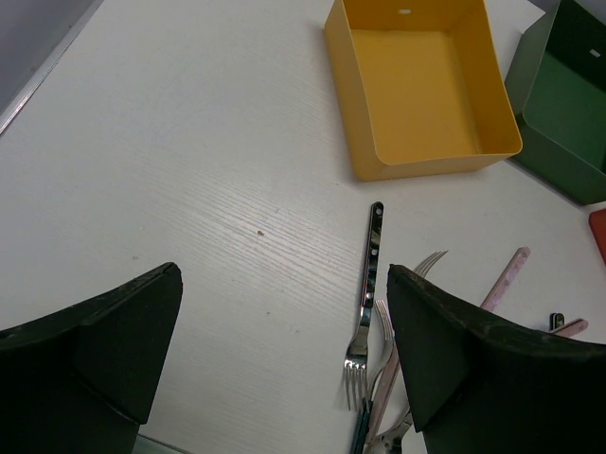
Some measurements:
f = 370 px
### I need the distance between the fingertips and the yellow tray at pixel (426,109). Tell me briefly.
Close to 384 millimeters.

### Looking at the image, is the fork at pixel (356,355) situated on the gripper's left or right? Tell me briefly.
Right, that's it.

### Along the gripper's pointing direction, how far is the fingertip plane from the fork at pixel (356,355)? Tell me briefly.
Estimated 58 millimeters.

